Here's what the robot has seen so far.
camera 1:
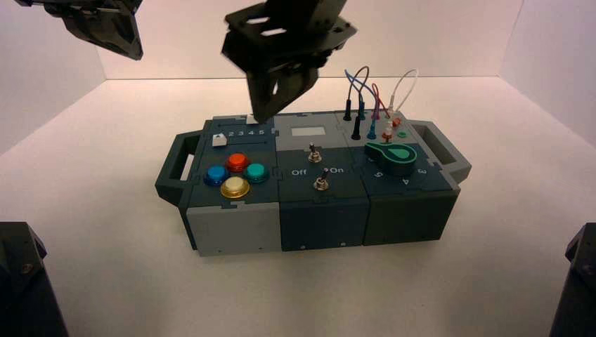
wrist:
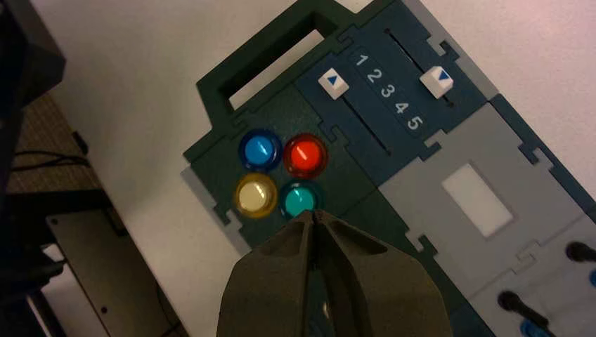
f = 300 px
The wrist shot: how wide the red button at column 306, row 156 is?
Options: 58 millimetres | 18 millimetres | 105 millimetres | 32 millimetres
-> 32 millimetres
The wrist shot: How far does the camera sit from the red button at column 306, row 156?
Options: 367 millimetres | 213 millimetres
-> 213 millimetres
